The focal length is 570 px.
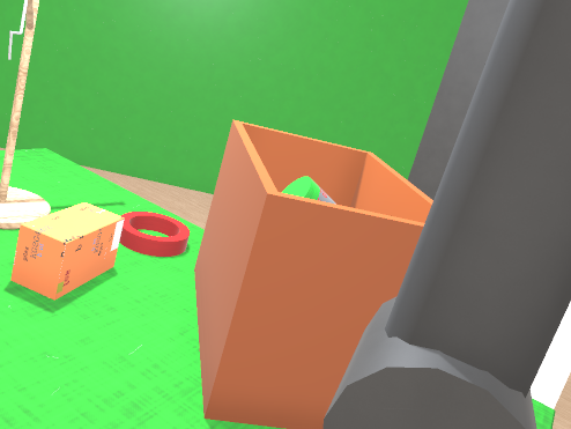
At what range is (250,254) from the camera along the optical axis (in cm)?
48.1

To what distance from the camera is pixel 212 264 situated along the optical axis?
0.66m

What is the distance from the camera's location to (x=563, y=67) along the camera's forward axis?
0.23 metres

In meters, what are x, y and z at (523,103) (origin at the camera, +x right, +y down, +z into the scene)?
(0.099, -0.047, 0.240)

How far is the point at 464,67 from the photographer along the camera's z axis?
85.31 inches

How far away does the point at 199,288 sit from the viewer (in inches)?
28.43

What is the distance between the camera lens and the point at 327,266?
1.636 ft

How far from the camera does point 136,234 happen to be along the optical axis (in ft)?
2.63

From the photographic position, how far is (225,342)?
507 mm

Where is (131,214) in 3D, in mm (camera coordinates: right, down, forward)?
(-236, 0, 863)

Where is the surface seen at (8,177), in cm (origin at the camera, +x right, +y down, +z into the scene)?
(-39.0, -5.2, 78.7)

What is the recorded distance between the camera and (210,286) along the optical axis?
64.1cm
